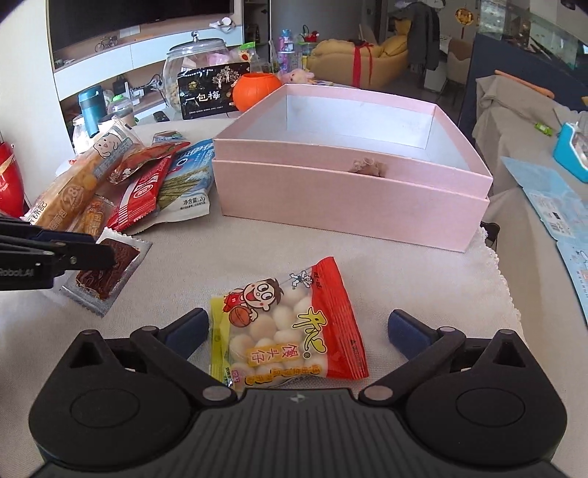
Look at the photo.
- closer to viewer the surface at [461, 47] vs the surface at [250, 165]: The surface at [250, 165]
- the packet at [99, 281] depth: 16.2cm
- the empty pink box at [331, 199] depth (from camera): 18.8cm
